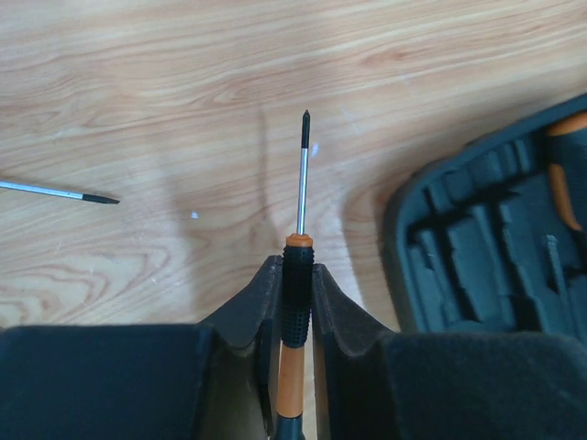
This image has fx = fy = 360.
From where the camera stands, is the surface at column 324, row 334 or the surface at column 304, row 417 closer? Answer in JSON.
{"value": "surface at column 324, row 334"}
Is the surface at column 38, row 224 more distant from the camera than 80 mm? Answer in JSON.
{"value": true}
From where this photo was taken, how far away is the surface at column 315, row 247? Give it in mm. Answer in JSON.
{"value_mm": 178}
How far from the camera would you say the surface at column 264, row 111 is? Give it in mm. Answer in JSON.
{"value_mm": 165}
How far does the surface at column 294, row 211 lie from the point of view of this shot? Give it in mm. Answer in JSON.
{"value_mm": 174}
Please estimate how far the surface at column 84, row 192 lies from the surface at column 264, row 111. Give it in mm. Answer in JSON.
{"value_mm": 87}
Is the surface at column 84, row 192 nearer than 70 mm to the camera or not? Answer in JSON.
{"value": false}
